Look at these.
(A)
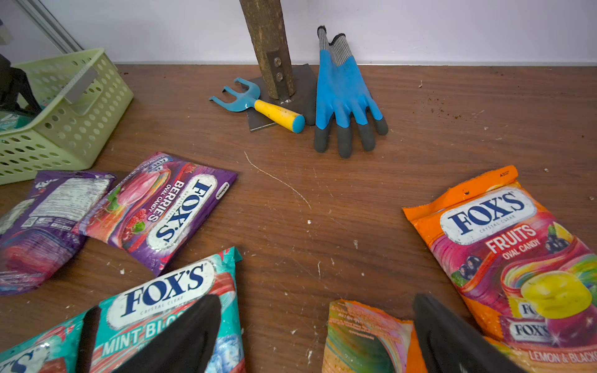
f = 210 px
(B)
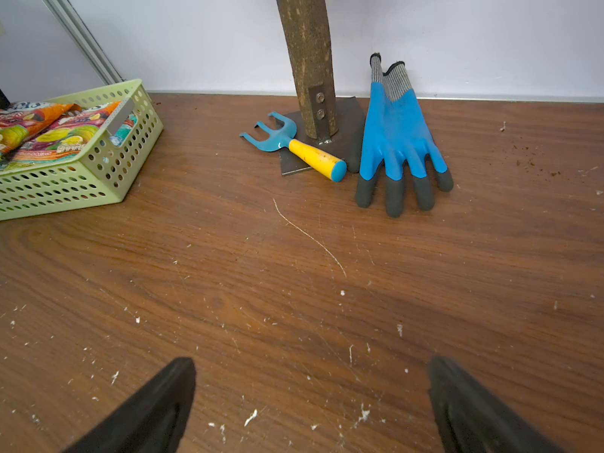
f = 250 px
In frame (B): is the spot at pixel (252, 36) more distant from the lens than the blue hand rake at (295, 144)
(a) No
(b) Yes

b

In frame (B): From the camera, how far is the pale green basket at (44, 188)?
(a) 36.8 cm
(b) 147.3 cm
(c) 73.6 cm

a

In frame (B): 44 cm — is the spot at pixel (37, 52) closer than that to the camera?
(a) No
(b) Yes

a

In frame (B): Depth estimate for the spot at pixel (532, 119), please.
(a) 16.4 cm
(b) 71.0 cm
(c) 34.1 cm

c

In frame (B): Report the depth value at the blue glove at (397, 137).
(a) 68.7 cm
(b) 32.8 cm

b

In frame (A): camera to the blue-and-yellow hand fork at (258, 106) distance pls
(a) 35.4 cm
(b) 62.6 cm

a

